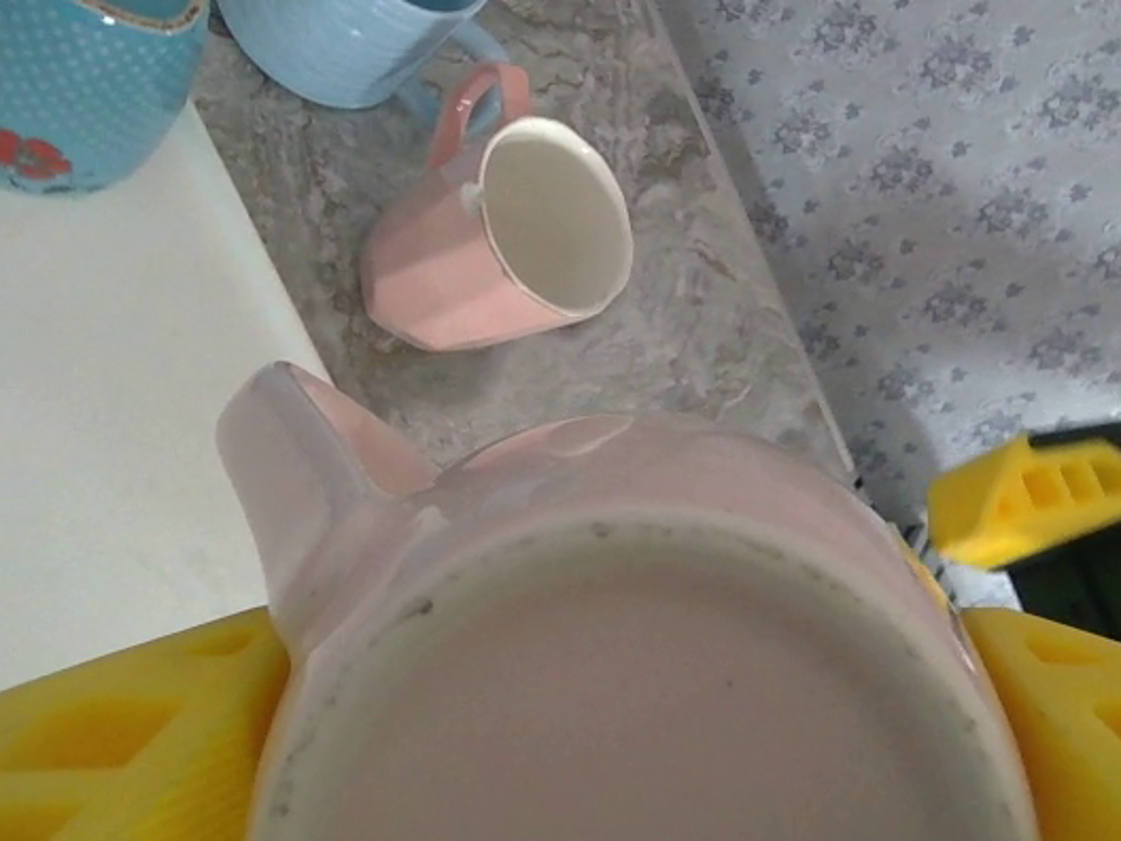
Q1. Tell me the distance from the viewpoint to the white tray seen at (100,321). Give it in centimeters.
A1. Approx. 30.6 centimeters

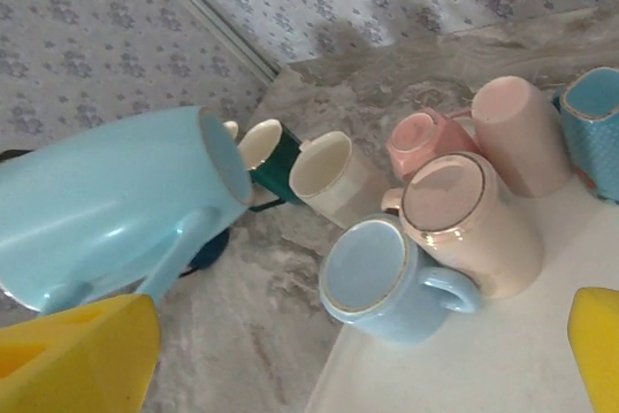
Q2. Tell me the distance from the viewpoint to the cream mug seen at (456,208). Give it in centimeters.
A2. Approx. 33.5 centimeters

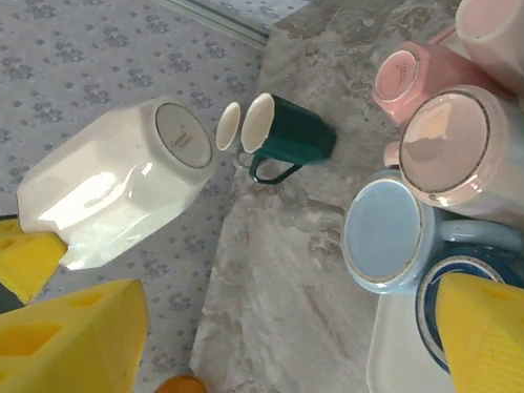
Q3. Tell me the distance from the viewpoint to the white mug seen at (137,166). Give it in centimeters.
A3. Approx. 22.1 centimeters

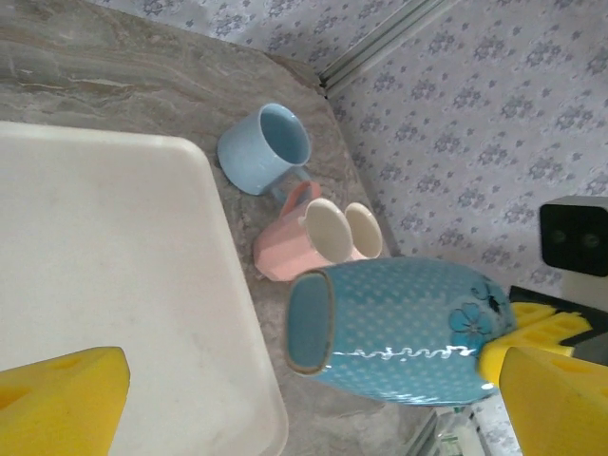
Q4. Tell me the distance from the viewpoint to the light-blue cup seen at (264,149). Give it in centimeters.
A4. Approx. 45.3 centimeters

